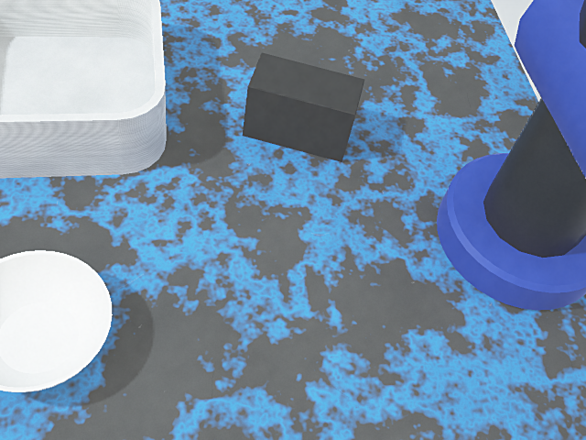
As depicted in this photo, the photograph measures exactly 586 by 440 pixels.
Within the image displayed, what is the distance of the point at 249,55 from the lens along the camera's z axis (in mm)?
685

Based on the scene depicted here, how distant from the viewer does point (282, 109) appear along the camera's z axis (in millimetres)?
586

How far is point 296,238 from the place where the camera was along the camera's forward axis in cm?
56.6

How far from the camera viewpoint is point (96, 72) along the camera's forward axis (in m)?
0.64

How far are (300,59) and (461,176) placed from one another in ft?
0.69

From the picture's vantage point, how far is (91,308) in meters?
0.49

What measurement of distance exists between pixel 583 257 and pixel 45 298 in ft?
1.33

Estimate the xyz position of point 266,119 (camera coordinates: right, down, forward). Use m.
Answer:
(-0.022, -0.085, 0.599)

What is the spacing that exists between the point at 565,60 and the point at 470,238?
16.3cm

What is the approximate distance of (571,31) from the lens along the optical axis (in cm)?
42.6

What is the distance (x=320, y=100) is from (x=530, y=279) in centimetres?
21.5

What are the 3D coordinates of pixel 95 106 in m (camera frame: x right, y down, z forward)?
(-0.173, -0.099, 0.616)

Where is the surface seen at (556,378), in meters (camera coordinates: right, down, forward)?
(0.194, 0.116, 0.525)

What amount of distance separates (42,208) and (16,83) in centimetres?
14.0

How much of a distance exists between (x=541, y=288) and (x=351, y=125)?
195mm

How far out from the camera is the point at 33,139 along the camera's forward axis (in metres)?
0.53

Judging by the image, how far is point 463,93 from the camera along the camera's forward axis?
2.275 feet

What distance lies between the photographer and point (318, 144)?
0.61m
